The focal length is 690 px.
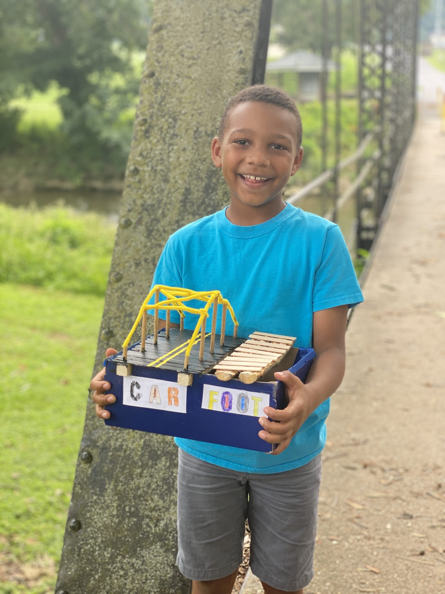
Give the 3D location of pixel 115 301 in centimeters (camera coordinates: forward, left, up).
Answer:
(219, 34, -2)

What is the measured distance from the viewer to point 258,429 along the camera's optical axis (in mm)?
1356

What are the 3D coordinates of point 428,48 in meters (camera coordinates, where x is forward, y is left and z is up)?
(70.00, -21.01, 25.32)

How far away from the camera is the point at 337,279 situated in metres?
1.51

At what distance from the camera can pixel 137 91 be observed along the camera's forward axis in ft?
89.1

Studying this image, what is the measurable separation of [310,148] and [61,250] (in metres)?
11.3

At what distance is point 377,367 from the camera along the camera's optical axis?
4.41 meters

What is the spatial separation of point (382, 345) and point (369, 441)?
1430 millimetres

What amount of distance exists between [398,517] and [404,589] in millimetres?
483

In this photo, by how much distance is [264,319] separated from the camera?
5.18 ft

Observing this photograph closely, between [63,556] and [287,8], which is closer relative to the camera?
[63,556]

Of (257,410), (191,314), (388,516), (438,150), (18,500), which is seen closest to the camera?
(257,410)

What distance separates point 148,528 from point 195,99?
53.1 inches

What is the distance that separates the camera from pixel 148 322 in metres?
2.01

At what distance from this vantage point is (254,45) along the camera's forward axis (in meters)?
2.08

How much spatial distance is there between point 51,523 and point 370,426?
8.13ft

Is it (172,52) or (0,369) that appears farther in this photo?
(0,369)

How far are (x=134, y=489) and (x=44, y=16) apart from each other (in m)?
29.6

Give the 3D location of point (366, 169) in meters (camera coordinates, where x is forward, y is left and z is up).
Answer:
(7.61, -1.59, 1.41)

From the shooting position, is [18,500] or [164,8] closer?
[164,8]

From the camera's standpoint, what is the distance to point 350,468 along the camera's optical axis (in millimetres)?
3223

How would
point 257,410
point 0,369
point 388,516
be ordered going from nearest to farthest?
1. point 257,410
2. point 388,516
3. point 0,369

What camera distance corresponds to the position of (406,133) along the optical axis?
18891 mm
